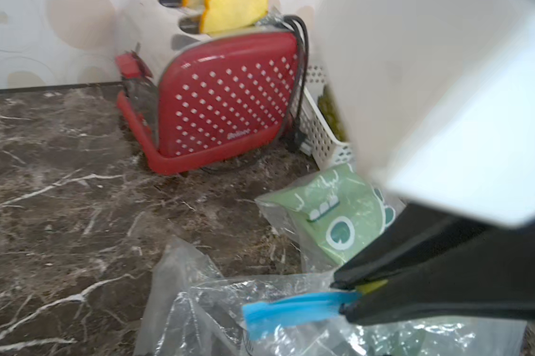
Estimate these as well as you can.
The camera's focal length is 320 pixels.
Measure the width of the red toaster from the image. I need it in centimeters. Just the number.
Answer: 26.2
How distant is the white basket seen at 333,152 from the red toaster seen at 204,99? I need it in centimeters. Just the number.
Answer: 22.6
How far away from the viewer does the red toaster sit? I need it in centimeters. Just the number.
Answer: 42.4
